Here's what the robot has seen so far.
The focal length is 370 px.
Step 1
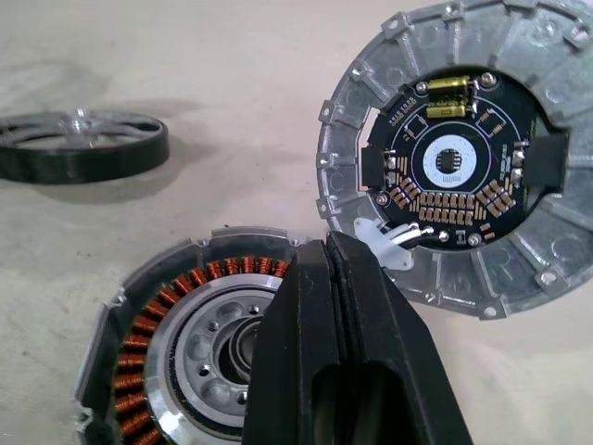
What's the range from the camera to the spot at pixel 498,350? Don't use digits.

five inches

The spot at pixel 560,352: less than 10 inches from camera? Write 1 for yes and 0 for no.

1

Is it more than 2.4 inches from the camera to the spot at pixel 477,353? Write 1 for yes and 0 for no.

1

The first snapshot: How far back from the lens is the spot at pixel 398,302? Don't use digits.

three inches

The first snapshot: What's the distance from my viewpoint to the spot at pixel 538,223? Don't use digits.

four inches

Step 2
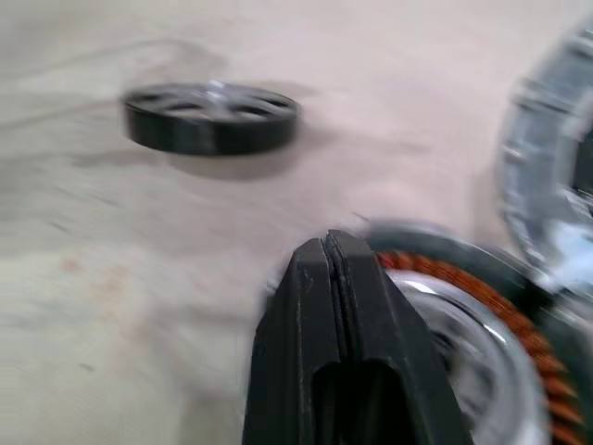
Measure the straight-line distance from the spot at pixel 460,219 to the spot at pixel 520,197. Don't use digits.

two inches

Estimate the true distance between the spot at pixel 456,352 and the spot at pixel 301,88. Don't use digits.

eight inches

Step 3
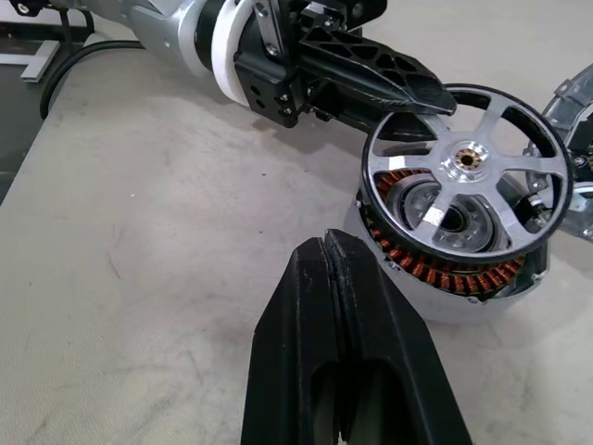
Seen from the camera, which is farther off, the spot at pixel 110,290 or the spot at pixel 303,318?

the spot at pixel 110,290

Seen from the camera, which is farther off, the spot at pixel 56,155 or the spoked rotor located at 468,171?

the spot at pixel 56,155

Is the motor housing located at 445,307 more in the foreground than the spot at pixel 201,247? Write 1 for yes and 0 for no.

1

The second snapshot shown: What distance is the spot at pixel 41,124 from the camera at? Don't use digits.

eight inches

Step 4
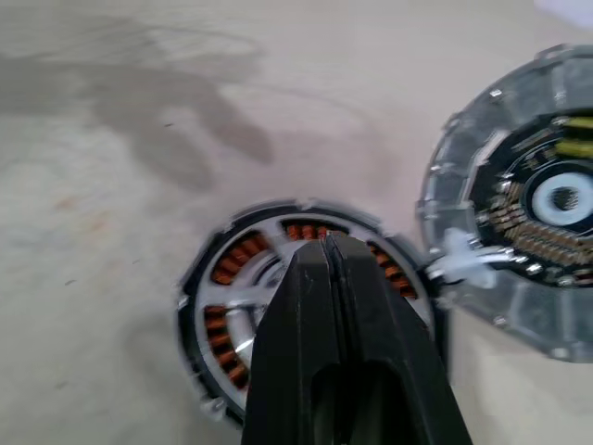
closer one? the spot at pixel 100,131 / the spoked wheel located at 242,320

the spoked wheel located at 242,320

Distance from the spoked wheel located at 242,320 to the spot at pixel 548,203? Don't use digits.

four inches

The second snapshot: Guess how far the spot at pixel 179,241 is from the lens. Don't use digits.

six inches

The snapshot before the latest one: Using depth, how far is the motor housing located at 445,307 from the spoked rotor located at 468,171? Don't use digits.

two inches

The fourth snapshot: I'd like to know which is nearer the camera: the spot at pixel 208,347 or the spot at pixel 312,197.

the spot at pixel 208,347

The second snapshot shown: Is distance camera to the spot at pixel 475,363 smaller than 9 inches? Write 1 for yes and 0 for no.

1

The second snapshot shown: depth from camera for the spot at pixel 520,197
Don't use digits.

four inches

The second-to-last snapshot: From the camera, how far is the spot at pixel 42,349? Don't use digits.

six inches

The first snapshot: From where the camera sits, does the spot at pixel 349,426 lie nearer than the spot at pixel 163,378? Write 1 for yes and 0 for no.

1

